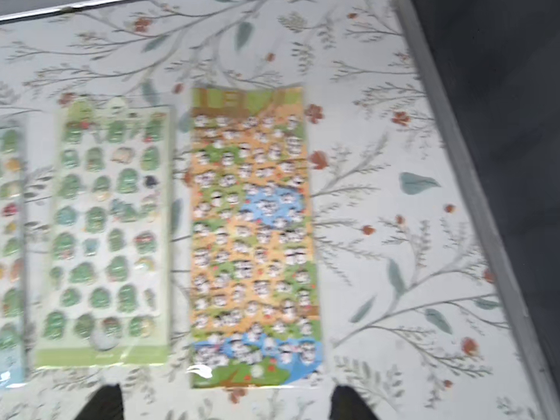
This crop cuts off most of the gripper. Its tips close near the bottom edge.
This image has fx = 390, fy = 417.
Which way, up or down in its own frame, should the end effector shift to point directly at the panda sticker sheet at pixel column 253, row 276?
down

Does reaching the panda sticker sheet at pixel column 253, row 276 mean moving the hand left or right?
right

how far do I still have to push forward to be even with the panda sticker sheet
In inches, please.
7.0in

